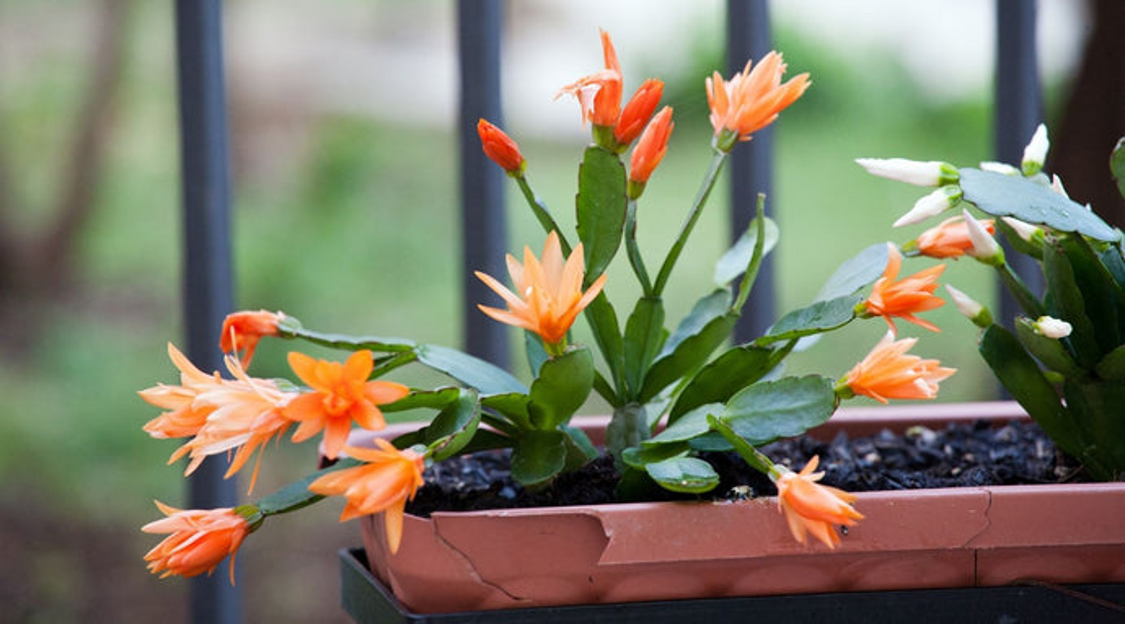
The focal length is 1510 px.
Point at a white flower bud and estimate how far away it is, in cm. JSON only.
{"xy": [912, 170], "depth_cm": 60.3}
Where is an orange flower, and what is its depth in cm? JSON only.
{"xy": [217, 414], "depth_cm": 53.4}
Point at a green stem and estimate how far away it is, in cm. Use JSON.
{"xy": [690, 220], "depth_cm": 61.3}
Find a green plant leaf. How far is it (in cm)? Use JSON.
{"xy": [1031, 204], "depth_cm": 56.6}
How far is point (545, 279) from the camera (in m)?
0.552
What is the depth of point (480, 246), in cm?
74.4
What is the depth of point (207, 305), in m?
0.731
